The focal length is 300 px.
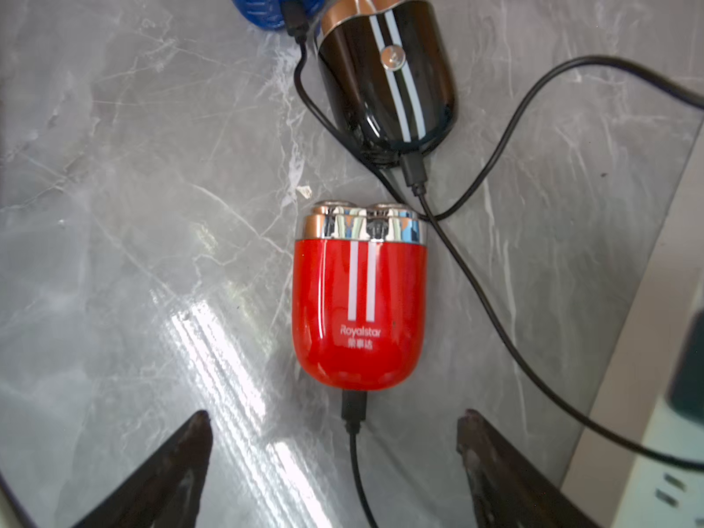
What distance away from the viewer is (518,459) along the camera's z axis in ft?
0.246

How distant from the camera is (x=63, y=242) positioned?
0.143 m

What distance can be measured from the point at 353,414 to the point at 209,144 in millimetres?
141

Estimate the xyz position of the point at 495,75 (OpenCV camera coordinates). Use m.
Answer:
(0.075, -0.093, 0.159)

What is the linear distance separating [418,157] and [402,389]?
0.100 meters

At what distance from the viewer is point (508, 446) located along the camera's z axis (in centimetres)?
7.9

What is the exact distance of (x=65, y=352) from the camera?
5.42 inches

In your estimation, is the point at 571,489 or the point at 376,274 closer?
the point at 376,274

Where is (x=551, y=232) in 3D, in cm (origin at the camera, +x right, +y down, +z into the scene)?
(9.8, -1.4, 15.1)

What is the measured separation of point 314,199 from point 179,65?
0.103 m

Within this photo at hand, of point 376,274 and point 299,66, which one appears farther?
point 299,66

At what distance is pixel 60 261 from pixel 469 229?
0.680 ft

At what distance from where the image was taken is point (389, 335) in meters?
0.112

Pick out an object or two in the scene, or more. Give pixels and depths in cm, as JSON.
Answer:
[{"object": "grey marbled floor", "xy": [104, 228], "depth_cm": 14.4}]

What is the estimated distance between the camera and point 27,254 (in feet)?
0.465

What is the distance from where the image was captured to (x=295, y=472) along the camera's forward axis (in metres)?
0.137

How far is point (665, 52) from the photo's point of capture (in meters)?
0.163

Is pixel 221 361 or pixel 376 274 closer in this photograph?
pixel 376 274
